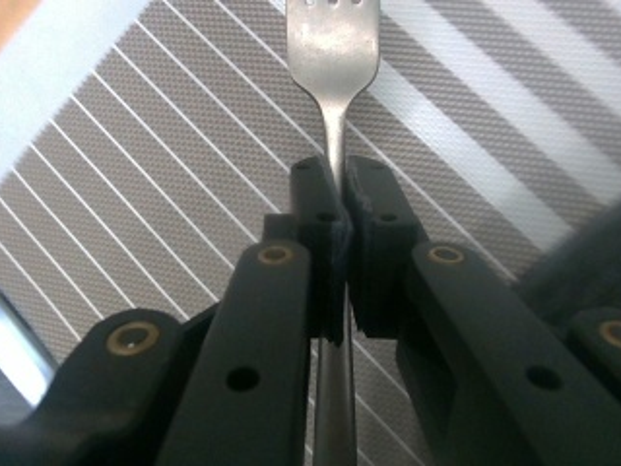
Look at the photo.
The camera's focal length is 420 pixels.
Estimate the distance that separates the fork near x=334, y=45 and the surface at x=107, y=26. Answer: approx. 101 millimeters
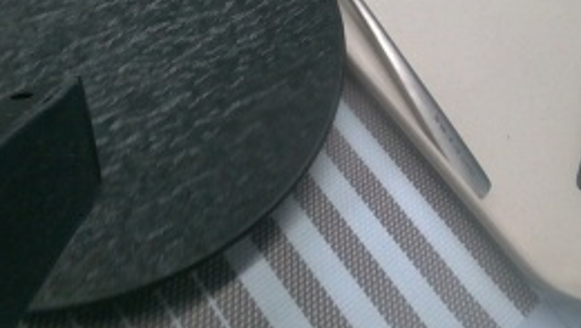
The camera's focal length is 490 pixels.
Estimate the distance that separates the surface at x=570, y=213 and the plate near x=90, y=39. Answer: approx. 209 millimeters
